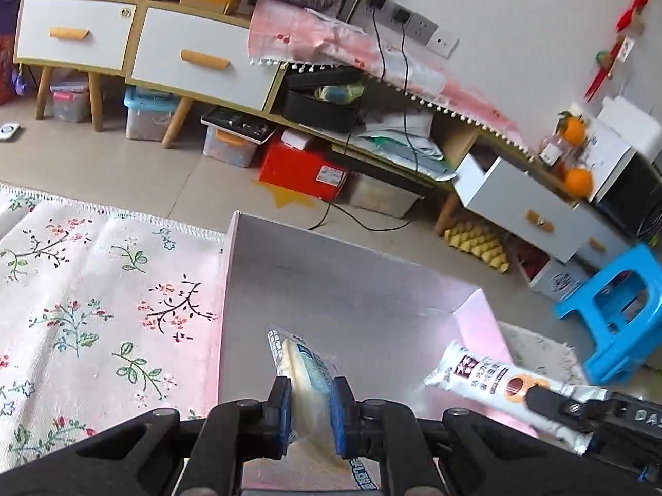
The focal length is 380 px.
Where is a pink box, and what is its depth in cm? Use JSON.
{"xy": [473, 329], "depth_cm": 35.1}
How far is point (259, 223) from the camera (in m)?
0.279
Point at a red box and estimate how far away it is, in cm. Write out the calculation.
Location: (303, 170)
Opposite edges: (264, 157), (341, 185)
Apparent size = sqrt((341 - 264)^2 + (185 - 157)^2) = 82 px
Real size ≈ 22.6 cm
Distance from the camera = focal length * real size / apparent size = 380 * 22.6 / 82 = 104.7 cm
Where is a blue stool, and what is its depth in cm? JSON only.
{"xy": [622, 308], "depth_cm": 123.1}
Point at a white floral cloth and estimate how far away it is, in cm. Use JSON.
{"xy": [57, 318], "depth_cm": 20.9}
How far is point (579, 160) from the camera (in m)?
1.017
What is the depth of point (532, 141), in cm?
111.2
